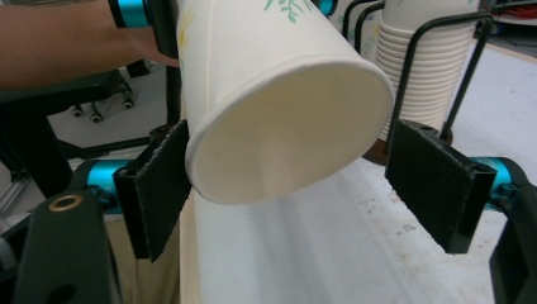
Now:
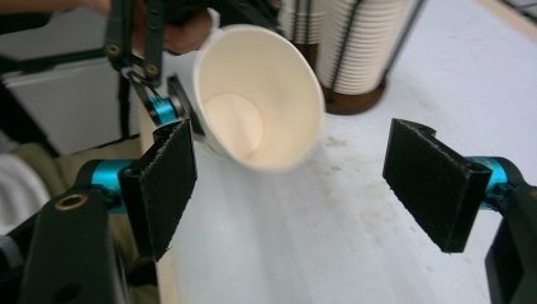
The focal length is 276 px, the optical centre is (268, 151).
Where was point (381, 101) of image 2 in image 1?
hidden
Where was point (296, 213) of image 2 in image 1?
[367, 283]
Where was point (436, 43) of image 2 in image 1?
[495, 98]
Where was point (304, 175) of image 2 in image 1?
[370, 235]
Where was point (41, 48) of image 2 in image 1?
[101, 138]
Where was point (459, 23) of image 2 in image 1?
[515, 79]
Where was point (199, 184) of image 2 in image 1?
[241, 244]
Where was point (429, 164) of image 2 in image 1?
on the gripper
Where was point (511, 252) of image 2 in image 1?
on the gripper
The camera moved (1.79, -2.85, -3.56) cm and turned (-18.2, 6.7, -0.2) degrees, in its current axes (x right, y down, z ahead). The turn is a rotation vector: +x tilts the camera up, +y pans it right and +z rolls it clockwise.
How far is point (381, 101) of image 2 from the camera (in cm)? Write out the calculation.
Same point in image 1: hidden, so can't triangulate
Depth by eye: about 31.5 cm
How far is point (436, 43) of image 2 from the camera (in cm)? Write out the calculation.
Same point in image 1: (495, 98)
Lens distortion: small
Corrected for the turn = (495, 98) rotated by (18.2, -6.7, 0.2) degrees = (467, 8)
Disparity in y = 8 - 43 = -35 px
Pixels from centre = 8 - 151 = -143 px
Depth = (focal length * move down - pixels from centre * move ahead) / disparity = (276 * (-2.85) - (-143) * (-3.56)) / (-35) = (-786.6 - 509.08) / (-35) = -1295.68 / (-35) = 37.0 cm
